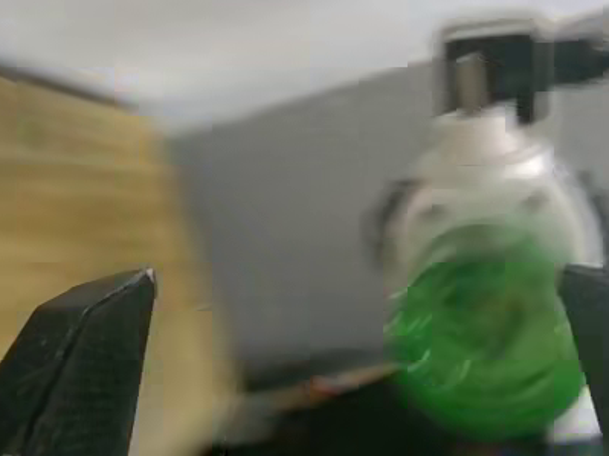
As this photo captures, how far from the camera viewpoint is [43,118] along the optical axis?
435mm

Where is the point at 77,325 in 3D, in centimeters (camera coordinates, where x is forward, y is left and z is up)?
(7.1, 2.7, -1.2)

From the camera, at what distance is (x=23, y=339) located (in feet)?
0.23

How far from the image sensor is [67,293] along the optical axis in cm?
8.3

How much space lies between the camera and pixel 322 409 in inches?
34.31

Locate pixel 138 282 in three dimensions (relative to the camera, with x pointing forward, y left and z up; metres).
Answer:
(0.096, 0.026, -0.009)

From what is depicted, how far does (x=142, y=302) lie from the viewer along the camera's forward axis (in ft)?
0.32

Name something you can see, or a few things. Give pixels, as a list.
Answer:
- bottle (486, 337)

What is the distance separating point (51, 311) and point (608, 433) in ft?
0.26

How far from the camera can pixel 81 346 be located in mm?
69

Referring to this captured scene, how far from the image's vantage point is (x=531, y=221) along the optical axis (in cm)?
15.6

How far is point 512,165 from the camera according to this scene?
170 mm
